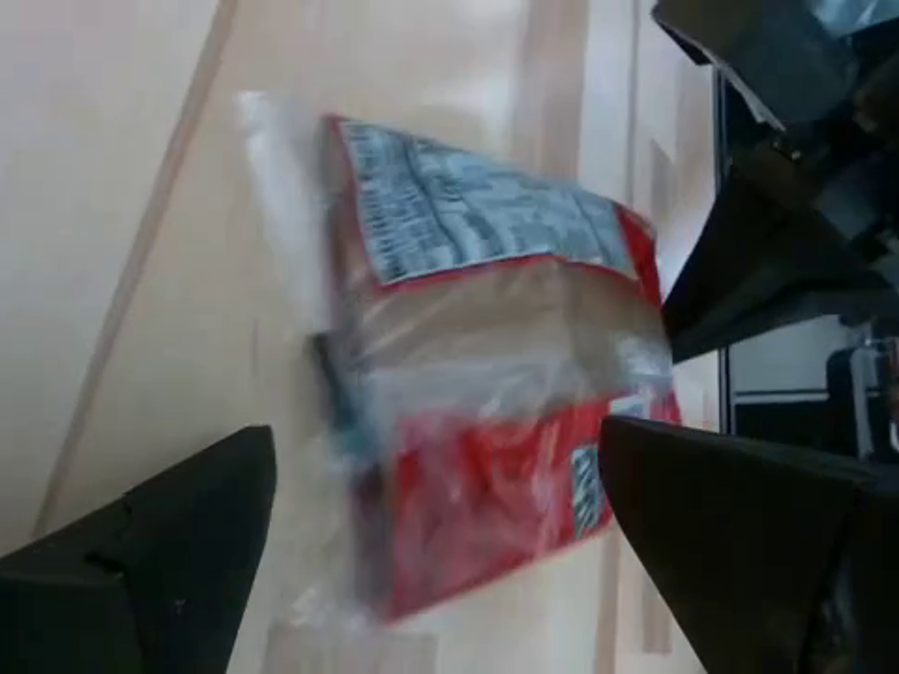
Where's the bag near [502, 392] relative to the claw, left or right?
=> right
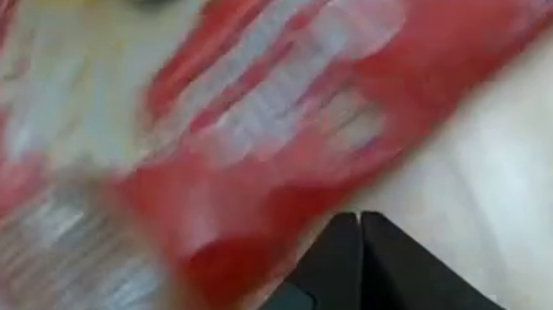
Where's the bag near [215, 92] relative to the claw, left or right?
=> left
